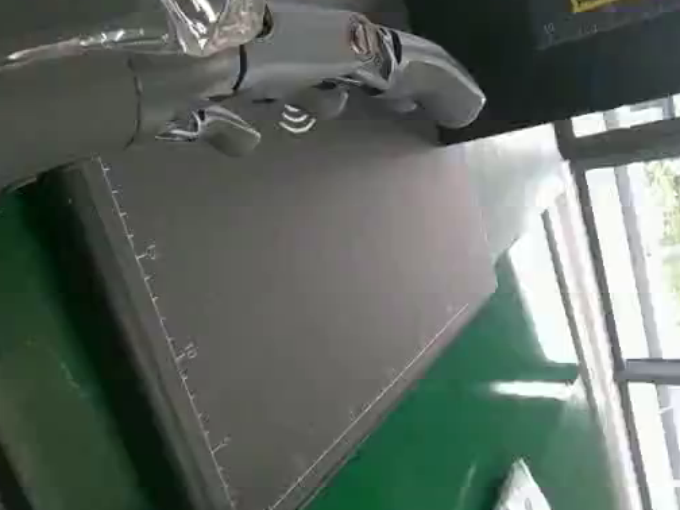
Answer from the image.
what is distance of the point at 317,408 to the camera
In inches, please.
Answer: 13.7 in
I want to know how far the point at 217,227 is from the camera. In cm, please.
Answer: 30.7 cm
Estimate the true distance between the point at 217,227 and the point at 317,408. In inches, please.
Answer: 4.9 in
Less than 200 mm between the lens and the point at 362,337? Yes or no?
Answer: No
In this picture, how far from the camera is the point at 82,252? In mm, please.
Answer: 256 mm
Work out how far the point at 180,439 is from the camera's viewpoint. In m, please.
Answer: 0.278 m
